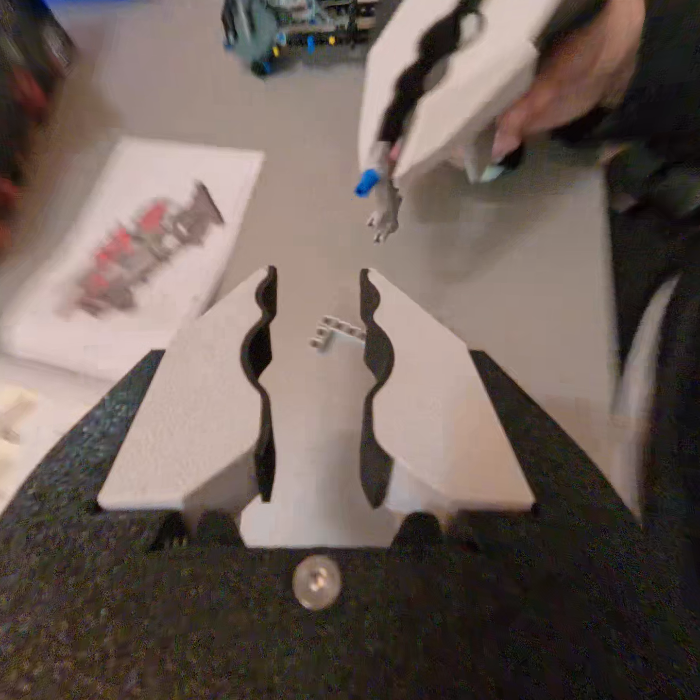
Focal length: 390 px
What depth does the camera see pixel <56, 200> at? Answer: about 28.7 centimeters
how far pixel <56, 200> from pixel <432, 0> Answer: about 30.3 centimeters
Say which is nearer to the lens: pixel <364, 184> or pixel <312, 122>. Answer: pixel <364, 184>
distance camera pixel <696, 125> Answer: about 21.5 centimeters
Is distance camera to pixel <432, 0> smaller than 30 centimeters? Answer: yep
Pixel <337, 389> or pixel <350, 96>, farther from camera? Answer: pixel <350, 96>
